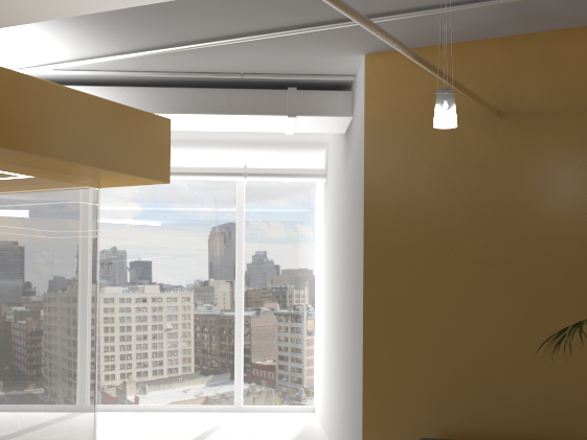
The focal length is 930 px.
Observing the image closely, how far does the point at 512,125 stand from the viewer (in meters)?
8.65

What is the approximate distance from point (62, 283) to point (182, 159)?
7.16m

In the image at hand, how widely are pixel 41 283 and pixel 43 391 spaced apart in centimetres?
105

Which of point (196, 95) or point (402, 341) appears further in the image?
point (196, 95)

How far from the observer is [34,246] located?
29.3 feet

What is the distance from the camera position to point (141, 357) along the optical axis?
55.8 feet

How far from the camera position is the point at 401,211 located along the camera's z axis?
9.09 metres

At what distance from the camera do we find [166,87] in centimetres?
1051

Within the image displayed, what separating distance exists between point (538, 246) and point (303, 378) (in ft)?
30.5

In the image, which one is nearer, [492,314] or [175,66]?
[492,314]

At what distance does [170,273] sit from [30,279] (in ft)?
27.4

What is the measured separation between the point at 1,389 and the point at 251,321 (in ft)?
29.2

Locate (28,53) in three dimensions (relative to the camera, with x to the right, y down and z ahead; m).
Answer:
(-2.68, -1.67, 9.55)

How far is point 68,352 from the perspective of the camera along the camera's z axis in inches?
365

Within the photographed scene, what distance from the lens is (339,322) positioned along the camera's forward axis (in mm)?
11920

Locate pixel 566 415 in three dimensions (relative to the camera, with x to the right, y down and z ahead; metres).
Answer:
(2.44, 1.75, 8.17)

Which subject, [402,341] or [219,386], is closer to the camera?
[402,341]

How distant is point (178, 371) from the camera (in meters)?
17.0

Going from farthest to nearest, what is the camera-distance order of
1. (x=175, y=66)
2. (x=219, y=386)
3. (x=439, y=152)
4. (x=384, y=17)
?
(x=219, y=386) > (x=175, y=66) > (x=439, y=152) > (x=384, y=17)

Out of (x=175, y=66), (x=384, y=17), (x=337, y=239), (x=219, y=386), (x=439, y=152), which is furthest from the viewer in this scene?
(x=219, y=386)

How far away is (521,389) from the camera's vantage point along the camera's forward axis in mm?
8373

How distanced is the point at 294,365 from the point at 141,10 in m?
10.1

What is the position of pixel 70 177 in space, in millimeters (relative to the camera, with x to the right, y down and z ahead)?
(-2246, -427, 9430)
